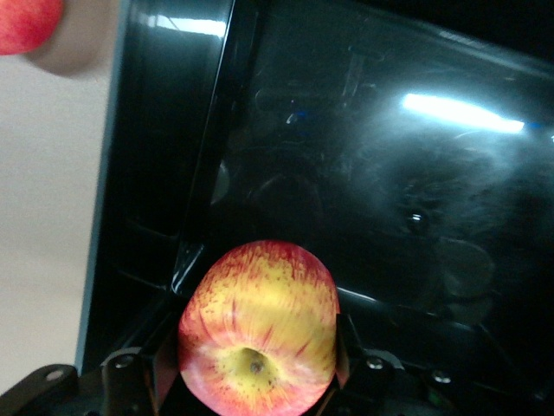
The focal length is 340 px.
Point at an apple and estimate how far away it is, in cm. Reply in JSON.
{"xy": [258, 328], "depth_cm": 12.4}
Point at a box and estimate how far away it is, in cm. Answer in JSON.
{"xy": [408, 173], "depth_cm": 21.1}
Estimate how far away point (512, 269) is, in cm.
22.5
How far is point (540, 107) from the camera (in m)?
0.193
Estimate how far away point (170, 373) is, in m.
0.135
